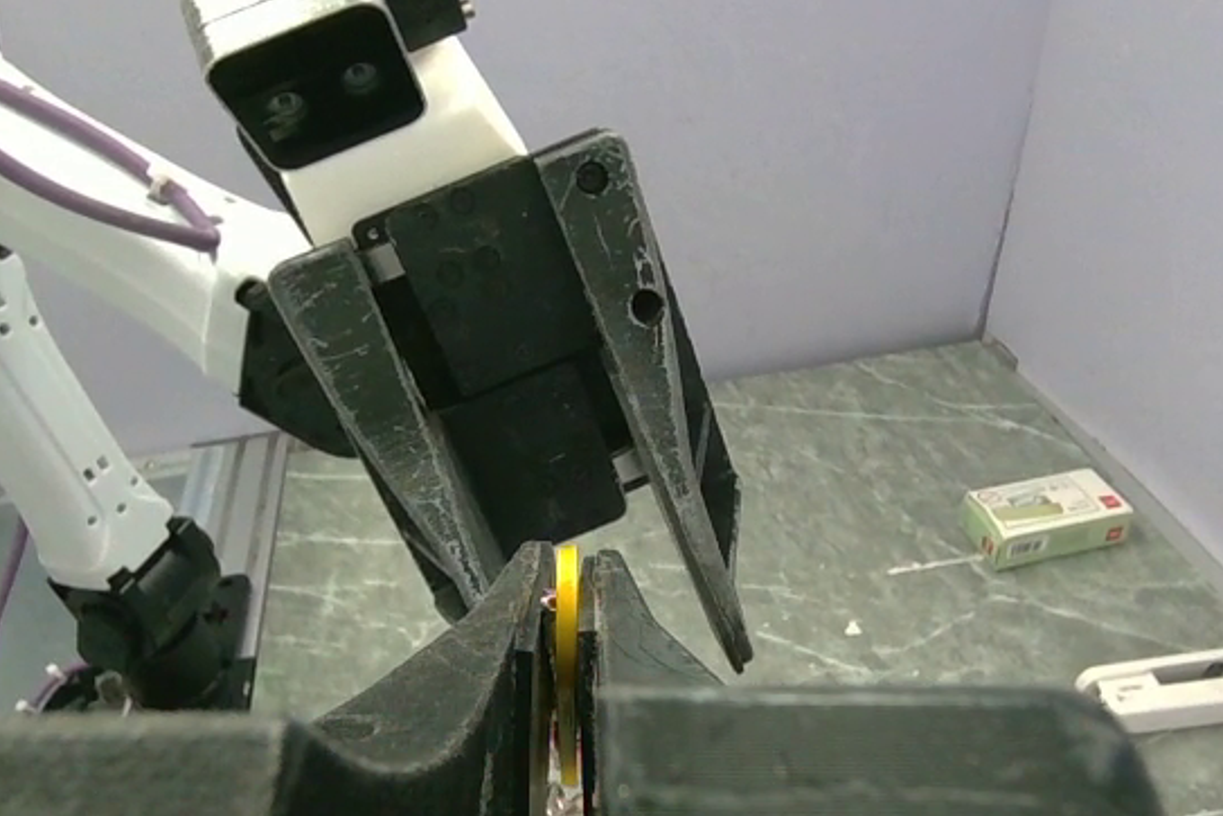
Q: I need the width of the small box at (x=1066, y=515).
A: About 5.9 cm
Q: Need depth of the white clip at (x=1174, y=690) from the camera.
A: About 55.2 cm
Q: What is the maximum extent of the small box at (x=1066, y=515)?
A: About 12.0 cm
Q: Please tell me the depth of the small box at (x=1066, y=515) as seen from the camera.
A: About 66.5 cm
